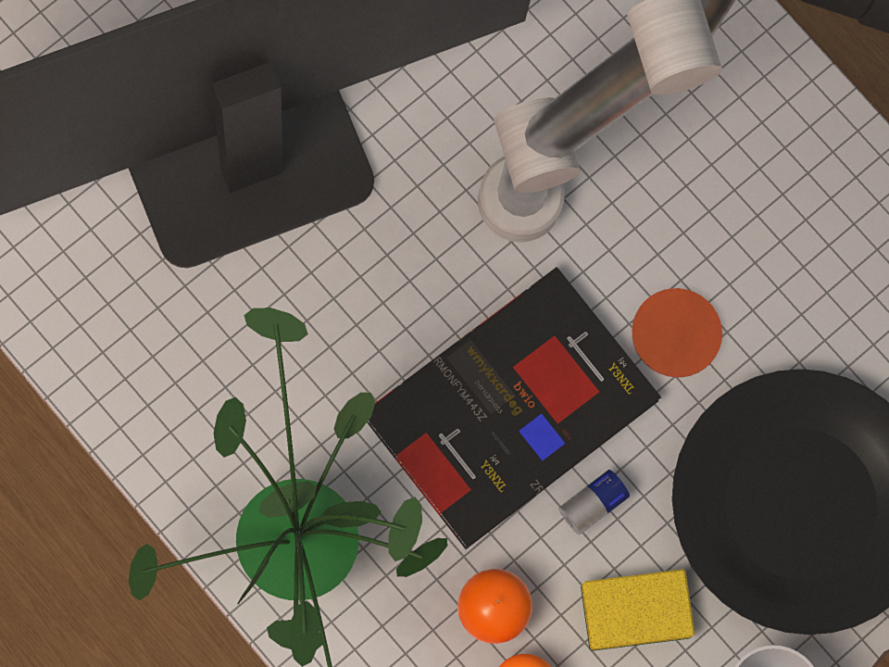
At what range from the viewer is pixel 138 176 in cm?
253.2

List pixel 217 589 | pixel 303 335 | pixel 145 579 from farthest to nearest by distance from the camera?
pixel 217 589 > pixel 145 579 > pixel 303 335

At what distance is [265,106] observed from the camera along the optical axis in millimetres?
2311

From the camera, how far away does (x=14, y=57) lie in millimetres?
2561

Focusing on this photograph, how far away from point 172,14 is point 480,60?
56.2 centimetres

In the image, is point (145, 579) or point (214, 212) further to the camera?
point (214, 212)

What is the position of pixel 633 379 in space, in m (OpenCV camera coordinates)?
(0.182, 0.044, 2.505)

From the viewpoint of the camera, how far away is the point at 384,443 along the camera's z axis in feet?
8.192

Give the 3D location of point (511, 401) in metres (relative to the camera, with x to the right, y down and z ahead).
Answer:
(0.064, 0.065, 2.494)

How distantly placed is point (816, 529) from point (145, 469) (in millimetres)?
643

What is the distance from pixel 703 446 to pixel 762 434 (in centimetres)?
6.3

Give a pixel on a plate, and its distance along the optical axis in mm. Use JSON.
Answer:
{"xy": [790, 501], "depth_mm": 2503}

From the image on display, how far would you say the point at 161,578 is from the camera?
3.238 metres

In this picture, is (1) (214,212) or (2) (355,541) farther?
(1) (214,212)

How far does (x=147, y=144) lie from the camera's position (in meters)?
2.373

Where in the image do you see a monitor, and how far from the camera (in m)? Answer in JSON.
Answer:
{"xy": [228, 96], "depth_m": 2.273}

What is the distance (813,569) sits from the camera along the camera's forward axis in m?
2.490

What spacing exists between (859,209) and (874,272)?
0.065m

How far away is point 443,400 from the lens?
98.04 inches
